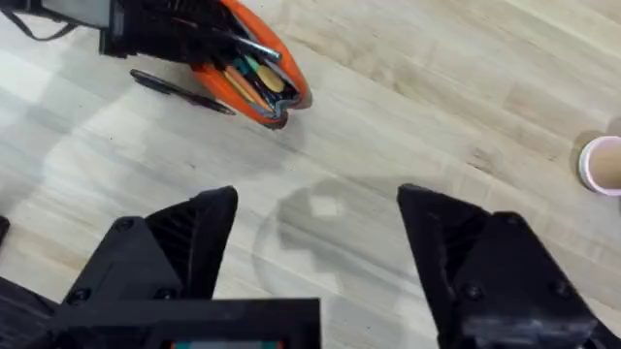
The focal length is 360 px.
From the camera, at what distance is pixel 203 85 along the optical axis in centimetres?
47.7

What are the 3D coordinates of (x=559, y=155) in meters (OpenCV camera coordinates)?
(0.337, -0.019, 0.489)

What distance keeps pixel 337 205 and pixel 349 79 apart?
0.172m

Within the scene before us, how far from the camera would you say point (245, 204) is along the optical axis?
47.6 cm

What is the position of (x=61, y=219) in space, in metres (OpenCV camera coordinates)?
(-0.335, 0.066, 0.469)

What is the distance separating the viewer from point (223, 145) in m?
0.477

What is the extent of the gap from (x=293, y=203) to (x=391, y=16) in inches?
11.34

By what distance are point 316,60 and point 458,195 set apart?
0.267m

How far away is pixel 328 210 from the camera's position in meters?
0.479

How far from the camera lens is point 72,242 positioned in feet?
1.537

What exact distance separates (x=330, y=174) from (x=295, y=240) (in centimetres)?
10.2

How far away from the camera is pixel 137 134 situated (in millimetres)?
474

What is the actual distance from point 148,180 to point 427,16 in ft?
1.439

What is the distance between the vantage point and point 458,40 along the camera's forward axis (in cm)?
48.8

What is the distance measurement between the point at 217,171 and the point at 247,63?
14.6cm

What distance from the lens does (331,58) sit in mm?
483

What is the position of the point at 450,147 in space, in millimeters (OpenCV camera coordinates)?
(185, -30, 485)

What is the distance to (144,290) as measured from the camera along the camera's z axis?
0.110 m
